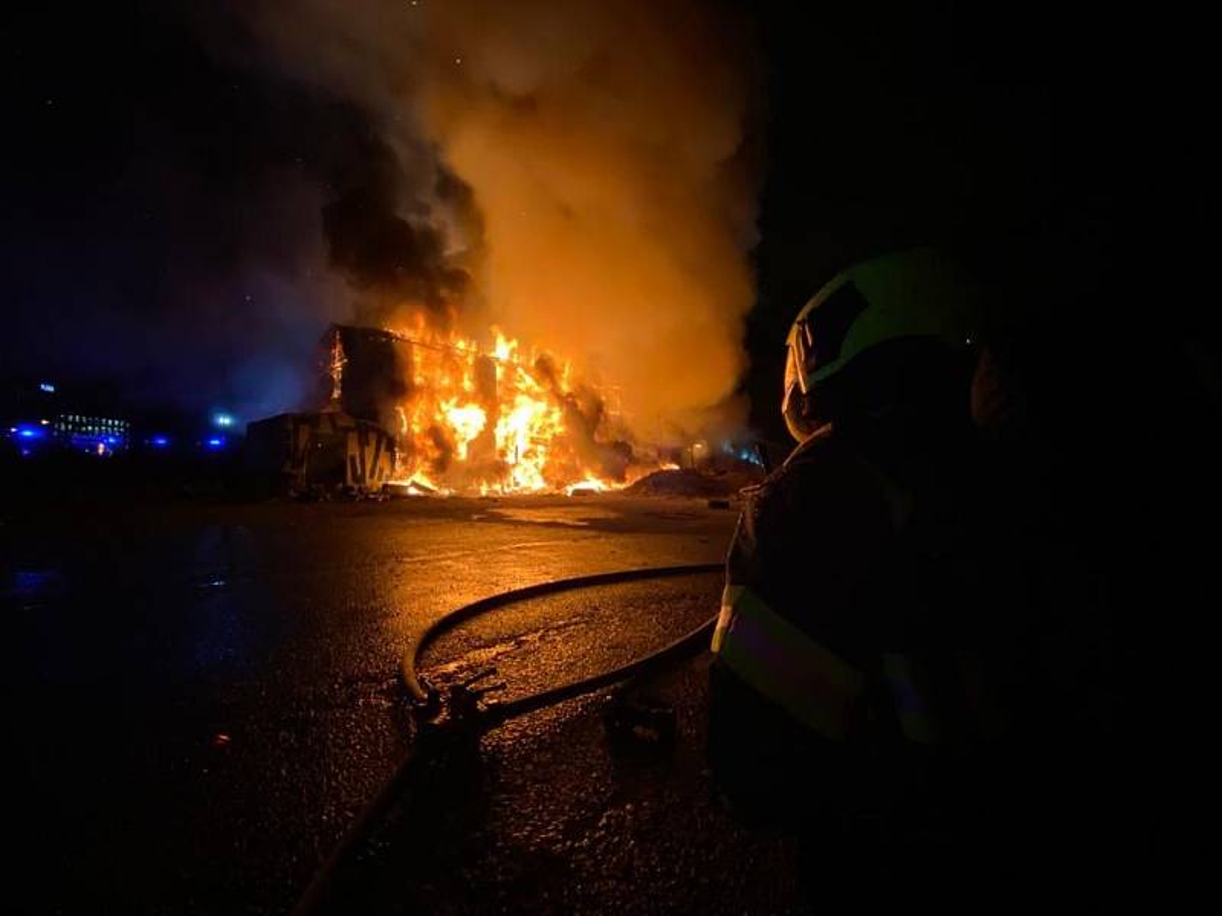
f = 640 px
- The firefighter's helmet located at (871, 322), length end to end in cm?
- 32.6 centimeters
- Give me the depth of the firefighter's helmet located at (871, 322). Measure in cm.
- 100.6 centimeters
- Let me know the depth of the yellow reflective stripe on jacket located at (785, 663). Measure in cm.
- 85.5 centimeters
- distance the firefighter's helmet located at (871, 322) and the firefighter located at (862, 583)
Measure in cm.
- 41.8 centimeters
